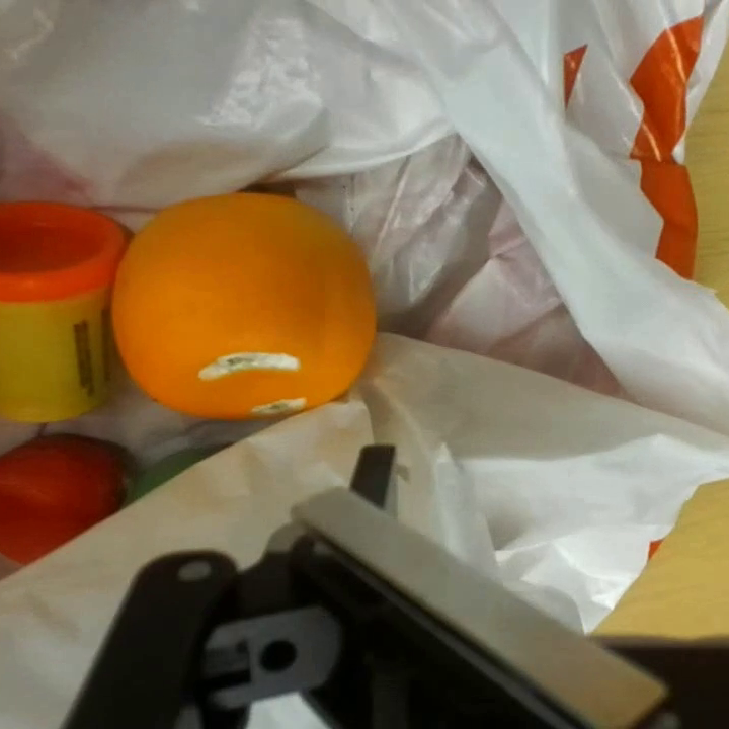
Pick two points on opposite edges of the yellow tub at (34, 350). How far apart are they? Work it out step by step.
Actual span ≈ 6.7 cm
Edge pixels: (0, 417), (31, 203)
Apparent span = √((31 - 0)² + (417 - 203)²) = 216 px
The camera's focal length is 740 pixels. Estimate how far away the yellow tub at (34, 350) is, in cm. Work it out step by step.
Distance from the camera = focal length × actual span / apparent span = 740 × 6.7 / 216 = 23.0 cm
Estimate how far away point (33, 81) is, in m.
0.206
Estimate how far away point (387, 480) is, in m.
0.137
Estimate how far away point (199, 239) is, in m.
0.202
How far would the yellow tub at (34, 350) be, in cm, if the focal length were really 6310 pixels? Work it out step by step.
Distance from the camera = focal length × actual span / apparent span = 6310 × 6.7 / 216 = 195.7 cm
